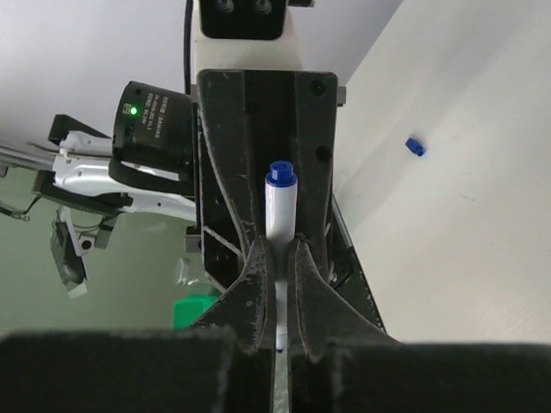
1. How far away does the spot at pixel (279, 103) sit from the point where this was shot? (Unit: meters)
It's about 0.205 metres away.
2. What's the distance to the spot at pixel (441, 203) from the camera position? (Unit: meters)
About 0.528 metres.
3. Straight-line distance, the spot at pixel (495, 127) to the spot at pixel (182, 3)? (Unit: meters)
Roughly 0.533 metres in a straight line.
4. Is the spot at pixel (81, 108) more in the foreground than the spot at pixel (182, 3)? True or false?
False
